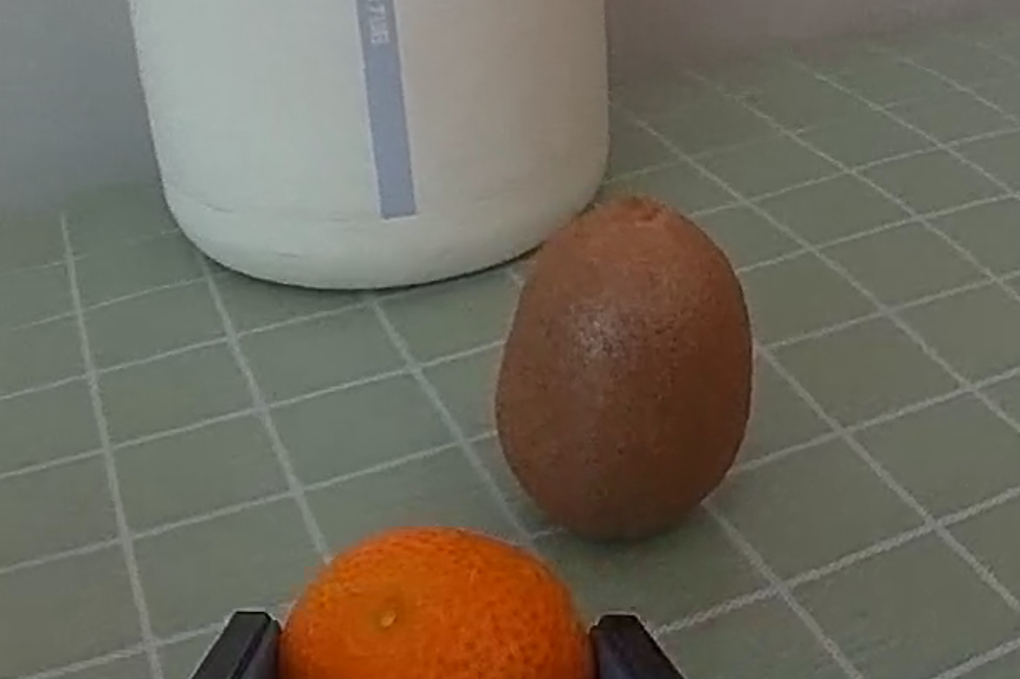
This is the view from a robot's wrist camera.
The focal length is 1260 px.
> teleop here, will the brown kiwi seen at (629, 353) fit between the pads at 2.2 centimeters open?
Nope
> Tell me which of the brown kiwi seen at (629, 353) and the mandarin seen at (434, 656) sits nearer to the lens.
The mandarin
